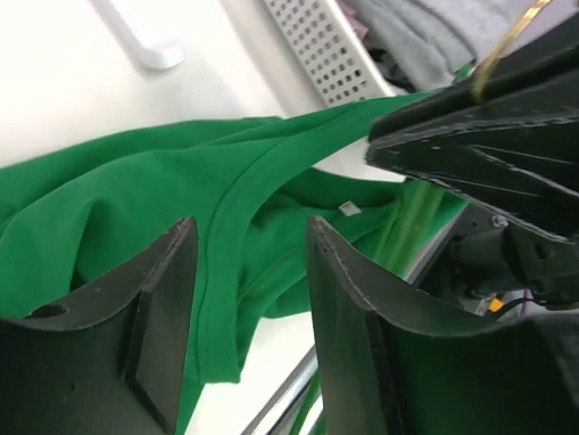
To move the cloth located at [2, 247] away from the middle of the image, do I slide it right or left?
Left

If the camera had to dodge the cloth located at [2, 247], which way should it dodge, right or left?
Right

